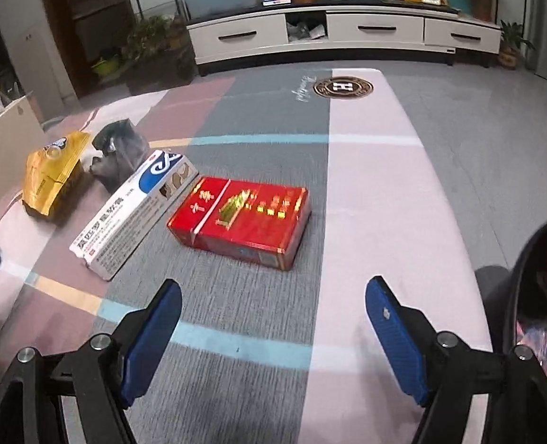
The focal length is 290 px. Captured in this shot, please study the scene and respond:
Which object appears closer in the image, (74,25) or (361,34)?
(361,34)

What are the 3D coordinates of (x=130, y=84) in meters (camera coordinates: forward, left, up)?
(1.545, 0.918, 0.858)

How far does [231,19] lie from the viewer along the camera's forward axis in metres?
1.400

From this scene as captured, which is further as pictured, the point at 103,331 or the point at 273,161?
the point at 273,161

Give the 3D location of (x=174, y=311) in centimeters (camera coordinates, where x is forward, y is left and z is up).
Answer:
(10.9, 3.9, -3.6)

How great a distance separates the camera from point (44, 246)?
0.239 meters

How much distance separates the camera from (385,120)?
0.292 m

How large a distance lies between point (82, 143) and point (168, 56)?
1.600 meters

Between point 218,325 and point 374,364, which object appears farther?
point 218,325

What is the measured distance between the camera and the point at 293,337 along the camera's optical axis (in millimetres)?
157

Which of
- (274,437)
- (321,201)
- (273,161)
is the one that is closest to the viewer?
(274,437)

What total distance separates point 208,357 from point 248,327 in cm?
3.0

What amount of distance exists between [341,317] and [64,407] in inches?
7.82

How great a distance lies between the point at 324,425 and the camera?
12.1 centimetres

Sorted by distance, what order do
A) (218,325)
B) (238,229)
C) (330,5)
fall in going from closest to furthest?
(218,325), (238,229), (330,5)

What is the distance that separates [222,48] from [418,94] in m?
1.175

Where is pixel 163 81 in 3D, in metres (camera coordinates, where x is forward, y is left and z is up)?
(1.526, 0.671, 0.838)

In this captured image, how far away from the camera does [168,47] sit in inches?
64.43

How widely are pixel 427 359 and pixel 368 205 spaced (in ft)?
0.523

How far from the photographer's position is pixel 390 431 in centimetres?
11.1

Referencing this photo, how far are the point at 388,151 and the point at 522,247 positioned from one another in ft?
2.216

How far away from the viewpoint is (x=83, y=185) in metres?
0.300

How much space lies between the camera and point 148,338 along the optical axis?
82 mm
